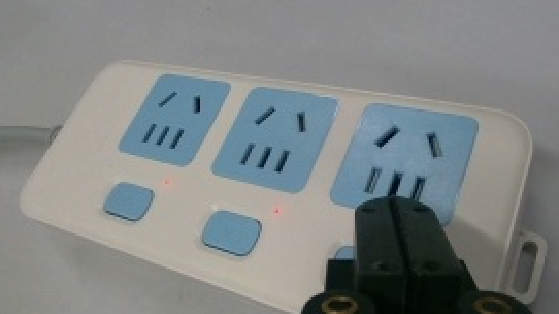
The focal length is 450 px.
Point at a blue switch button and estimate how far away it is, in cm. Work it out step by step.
Location: (229, 234)
Edges: (225, 251), (237, 216)
Size in the image = √((237 − 225)² + (251 − 216)²) = 37 px
Physical size ≈ 1.1 cm
Depth = focal length × physical size / size in the image = 450 × 1.1 / 37 = 13.4 cm
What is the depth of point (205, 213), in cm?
13.5
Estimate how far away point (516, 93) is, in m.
0.156
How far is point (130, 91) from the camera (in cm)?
16.8
